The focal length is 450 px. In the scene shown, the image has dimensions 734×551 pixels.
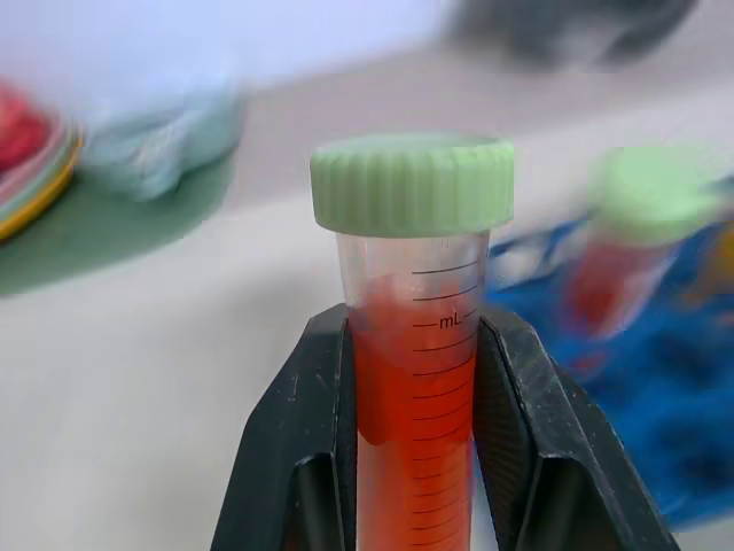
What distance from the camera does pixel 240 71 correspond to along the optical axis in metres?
0.479

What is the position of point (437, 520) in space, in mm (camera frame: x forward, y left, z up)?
(91, -14, -49)

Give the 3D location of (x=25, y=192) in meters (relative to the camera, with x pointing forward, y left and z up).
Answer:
(0.378, 0.288, 0.072)

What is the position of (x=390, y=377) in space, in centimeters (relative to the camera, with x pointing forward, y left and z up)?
(7.9, -0.4, -1.7)

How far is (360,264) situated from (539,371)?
3.2 cm

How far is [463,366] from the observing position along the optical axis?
7.9cm

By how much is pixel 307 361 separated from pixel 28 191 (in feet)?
1.383

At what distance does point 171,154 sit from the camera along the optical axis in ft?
1.200

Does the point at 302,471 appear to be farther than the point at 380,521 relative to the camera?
No

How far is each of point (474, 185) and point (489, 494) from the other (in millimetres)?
51

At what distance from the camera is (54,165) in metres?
0.398

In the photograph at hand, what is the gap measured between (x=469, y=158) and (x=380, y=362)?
0.121 feet

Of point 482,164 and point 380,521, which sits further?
point 380,521

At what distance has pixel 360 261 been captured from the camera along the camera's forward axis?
0.075 m

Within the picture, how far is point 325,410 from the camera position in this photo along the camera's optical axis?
0.063m

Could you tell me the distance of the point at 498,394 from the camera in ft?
0.231

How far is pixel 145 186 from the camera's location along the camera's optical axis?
357 millimetres

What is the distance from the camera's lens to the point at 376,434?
0.085m

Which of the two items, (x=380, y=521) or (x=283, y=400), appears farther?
(x=380, y=521)

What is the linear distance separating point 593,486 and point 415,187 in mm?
44

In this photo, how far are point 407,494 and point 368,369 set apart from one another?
0.091 ft
